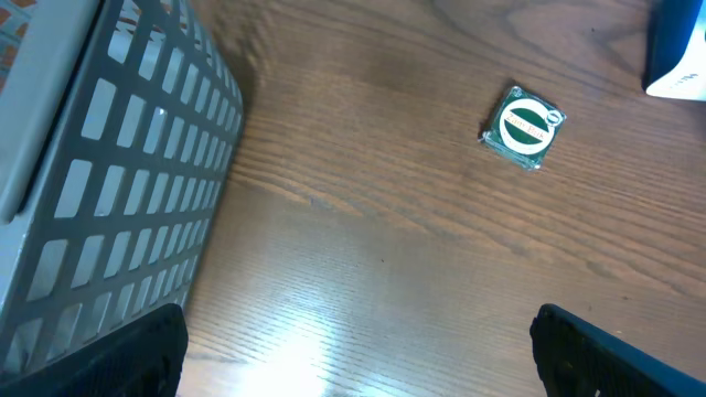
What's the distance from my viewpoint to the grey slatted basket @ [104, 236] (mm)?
About 186 mm
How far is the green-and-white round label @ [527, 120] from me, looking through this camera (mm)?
About 358 mm
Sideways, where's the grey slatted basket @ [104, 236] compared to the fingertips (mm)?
Left by 132 mm
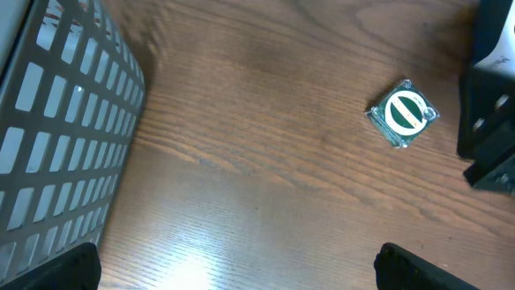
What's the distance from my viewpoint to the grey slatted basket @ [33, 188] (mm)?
About 186 mm
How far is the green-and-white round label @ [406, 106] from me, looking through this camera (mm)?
About 337 mm
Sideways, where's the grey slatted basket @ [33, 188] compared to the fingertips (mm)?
Left by 132 mm
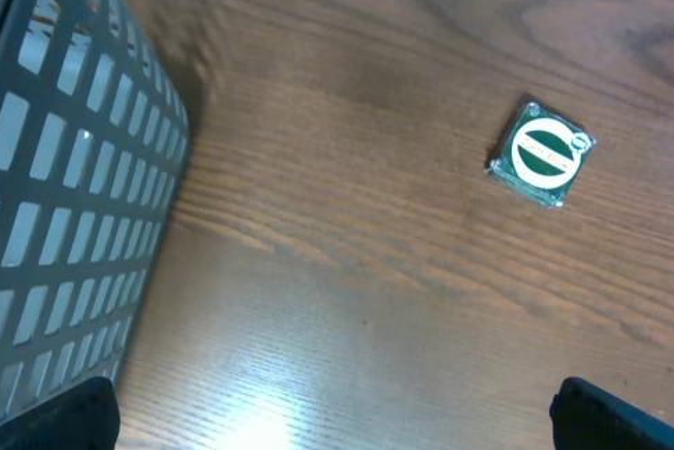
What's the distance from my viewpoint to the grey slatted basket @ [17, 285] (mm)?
About 186 mm
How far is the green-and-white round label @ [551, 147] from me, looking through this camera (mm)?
About 357 mm
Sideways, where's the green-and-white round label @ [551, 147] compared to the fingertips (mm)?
Right by 175 mm
